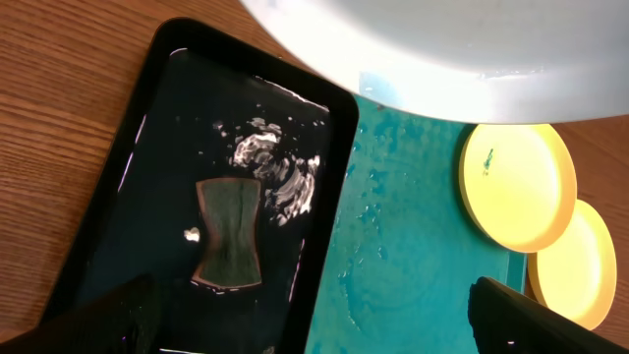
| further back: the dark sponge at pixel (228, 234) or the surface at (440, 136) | The surface at (440, 136). |
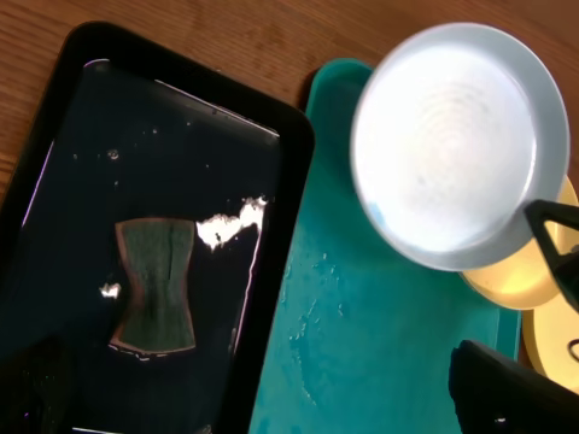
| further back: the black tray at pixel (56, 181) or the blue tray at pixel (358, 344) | The blue tray. |
